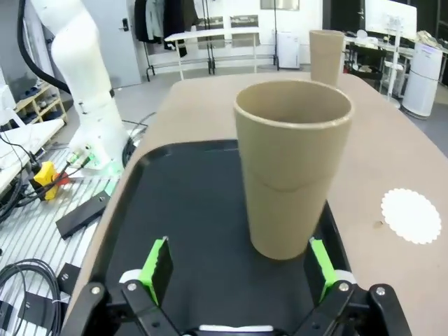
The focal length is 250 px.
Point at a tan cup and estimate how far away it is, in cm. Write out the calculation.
Pixel: (313, 113)
Opposite edges: (243, 174), (338, 163)
Apparent span = √((338 − 243)² + (174 − 163)²) = 96 px
Actual span ≈ 7.2 cm
Distance = focal length × actual span / apparent span = 250 × 7.2 / 96 = 18.8 cm
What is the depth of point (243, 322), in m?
0.195
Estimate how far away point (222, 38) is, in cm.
353.0
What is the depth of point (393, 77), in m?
2.218
